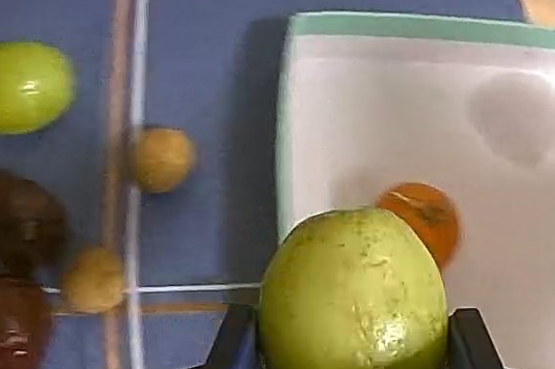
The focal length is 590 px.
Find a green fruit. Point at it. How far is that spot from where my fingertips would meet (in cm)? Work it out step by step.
Where the fingertips would meet: at (343, 318), depth ~ 13.1 cm
Green fruit: at (355, 315), depth ~ 10.0 cm
Forward = object depth - fingertip depth = 10.0 - 13.1 = -3.1 cm
Right of the fingertips ~ 0.2 cm
Down from the fingertips ~ -0.9 cm
Distance = sqrt(forward**2 + right**2 + down**2) = sqrt((-3.1)**2 + 0.2**2 + (-0.9)**2) = 3.2 cm
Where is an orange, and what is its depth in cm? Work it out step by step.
Pixel: (409, 198)
Opposite edges: (395, 185), (457, 245)
Apparent span = sqrt((457 - 395)**2 + (245 - 185)**2) = 86 px
Actual span ~ 3.2 cm
Depth = focal length * actual span / apparent span = 590 * 3.2 / 86 = 22.0 cm
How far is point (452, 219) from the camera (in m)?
0.21
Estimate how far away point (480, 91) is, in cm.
27.3
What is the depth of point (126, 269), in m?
0.22
